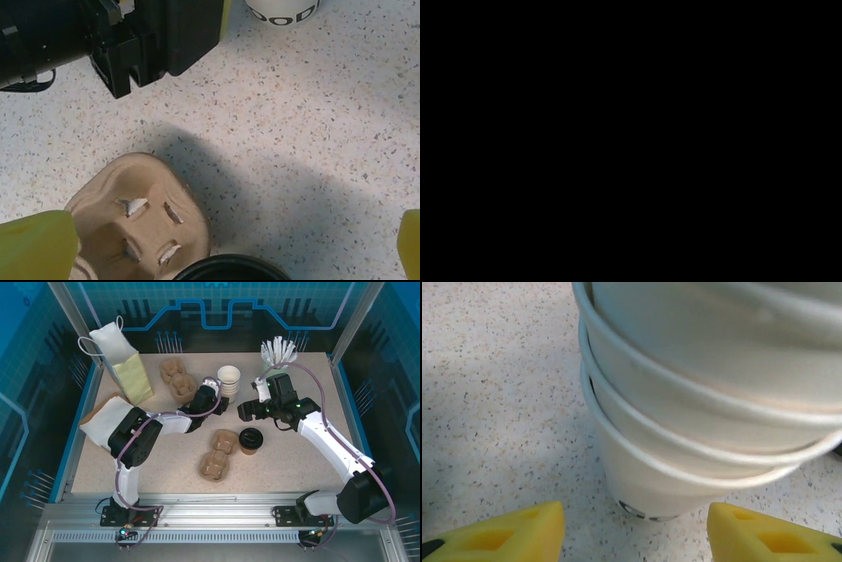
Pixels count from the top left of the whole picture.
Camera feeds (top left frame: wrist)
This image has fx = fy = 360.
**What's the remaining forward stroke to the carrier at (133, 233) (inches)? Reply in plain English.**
The along-axis distance from the fingertips to the carrier at (133, 233) works out to 5.6 inches.

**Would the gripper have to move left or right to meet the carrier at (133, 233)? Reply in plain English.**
Relative to the end effector, the carrier at (133, 233) falls on the left.

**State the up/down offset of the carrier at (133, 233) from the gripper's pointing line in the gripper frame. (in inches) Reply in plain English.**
The up/down offset of the carrier at (133, 233) from the tool axis, in the gripper's frame, is 6.2 inches down.

